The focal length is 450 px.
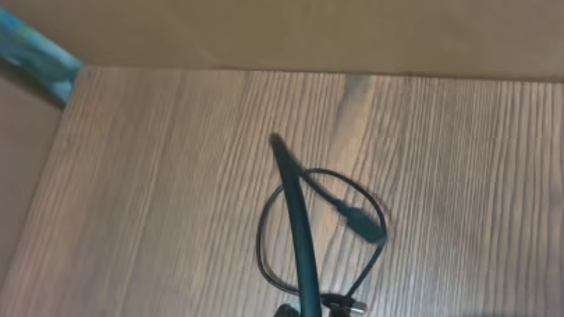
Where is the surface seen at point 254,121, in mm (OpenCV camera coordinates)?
(-31, -43, 531)

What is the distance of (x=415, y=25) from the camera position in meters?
0.395

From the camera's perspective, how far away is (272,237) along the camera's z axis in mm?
480

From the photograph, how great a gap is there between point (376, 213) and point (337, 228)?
4.3cm

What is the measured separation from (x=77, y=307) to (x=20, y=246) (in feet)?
0.400

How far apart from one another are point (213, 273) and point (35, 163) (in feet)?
0.966

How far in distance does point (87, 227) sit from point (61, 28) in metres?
0.237

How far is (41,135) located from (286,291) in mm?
390

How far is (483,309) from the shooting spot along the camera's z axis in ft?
1.284

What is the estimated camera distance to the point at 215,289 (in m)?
0.482

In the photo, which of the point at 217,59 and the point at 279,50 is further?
the point at 217,59

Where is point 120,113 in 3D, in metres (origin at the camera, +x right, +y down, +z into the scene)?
(-0.205, -0.058, 0.600)

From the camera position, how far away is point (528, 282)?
1.264 feet

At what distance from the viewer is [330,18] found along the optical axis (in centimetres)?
41.6

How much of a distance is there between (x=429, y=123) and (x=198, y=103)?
10.92 inches

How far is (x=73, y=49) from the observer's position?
605 millimetres

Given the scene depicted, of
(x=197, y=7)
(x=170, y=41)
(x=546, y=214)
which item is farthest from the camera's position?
(x=170, y=41)

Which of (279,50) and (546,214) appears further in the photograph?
(279,50)

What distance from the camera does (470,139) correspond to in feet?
1.450

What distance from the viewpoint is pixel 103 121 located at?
605mm

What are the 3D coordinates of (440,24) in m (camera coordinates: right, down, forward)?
(0.139, -0.118, 0.385)

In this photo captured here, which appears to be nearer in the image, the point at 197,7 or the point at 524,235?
the point at 524,235

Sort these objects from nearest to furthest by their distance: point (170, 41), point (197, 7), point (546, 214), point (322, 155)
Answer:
point (546, 214)
point (197, 7)
point (322, 155)
point (170, 41)
